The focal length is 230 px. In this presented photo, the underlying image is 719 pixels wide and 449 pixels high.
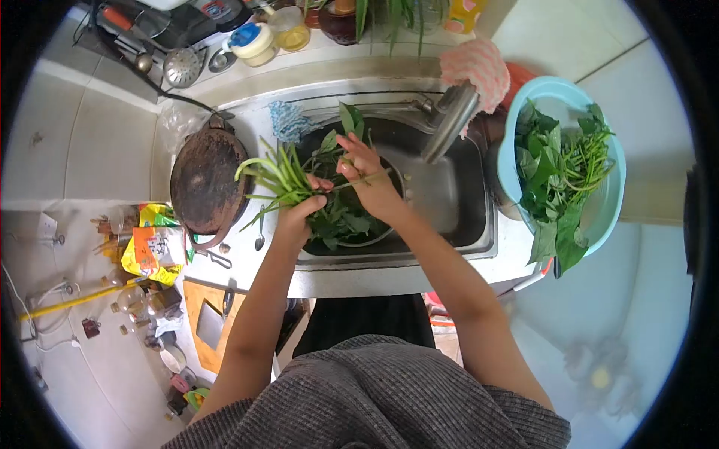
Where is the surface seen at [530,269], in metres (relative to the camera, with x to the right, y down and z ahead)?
(0.531, 0.139, 0.517)

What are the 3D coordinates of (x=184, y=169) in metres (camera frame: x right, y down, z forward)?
(-0.438, -0.139, 0.480)

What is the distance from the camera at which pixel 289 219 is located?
1.073 ft

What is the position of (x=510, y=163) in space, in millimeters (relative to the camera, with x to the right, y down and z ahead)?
(224, -83, 258)

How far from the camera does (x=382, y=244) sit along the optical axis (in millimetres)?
561

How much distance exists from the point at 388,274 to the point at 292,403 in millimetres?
423

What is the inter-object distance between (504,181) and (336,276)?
1.453 feet

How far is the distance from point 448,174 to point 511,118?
0.438m

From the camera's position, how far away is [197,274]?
2.013ft

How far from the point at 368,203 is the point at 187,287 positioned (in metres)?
0.669

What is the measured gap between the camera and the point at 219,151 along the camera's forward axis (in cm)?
48.0

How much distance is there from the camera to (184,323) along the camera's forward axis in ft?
2.044

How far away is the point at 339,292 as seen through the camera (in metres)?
0.575

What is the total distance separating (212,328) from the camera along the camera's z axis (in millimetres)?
586

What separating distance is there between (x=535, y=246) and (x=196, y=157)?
2.377ft

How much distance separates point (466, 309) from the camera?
26.6cm

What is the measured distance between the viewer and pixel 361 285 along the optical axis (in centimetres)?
57.0
